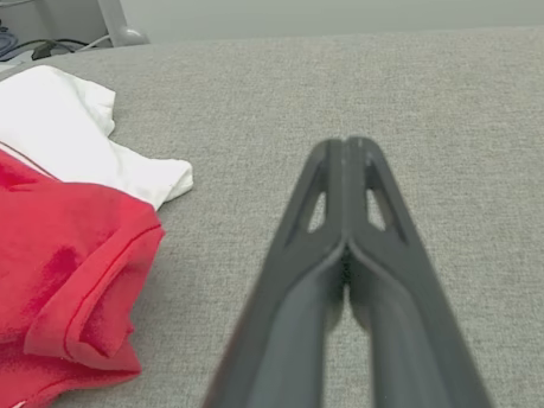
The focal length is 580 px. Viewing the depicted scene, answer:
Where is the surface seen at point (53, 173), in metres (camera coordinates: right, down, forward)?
(-0.112, -0.017, 0.308)

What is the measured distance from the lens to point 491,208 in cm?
28.6

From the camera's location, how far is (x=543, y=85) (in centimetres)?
35.4

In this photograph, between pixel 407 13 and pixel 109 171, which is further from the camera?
pixel 407 13

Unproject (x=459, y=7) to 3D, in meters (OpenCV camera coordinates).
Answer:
(0.224, -0.235, 0.655)

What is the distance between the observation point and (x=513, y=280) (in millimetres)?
257

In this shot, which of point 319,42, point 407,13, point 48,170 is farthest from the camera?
point 407,13

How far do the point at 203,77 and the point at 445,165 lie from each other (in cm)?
19.7

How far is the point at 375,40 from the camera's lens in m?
0.439

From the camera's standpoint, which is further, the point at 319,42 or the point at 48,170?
the point at 319,42

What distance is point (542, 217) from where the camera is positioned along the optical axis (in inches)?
10.91

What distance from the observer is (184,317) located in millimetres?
275

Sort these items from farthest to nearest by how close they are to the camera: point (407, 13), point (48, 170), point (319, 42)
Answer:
point (407, 13)
point (319, 42)
point (48, 170)

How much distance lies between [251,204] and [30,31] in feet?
4.135

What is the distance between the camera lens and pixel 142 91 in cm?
41.8

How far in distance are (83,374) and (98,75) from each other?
27.4 centimetres

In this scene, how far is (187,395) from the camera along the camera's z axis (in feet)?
0.821

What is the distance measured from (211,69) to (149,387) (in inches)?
9.89

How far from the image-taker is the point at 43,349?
0.738ft

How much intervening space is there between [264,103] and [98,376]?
200 mm

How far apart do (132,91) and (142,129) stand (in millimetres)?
54

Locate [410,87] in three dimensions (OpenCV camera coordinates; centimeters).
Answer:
(9.2, -7.7, 37.1)
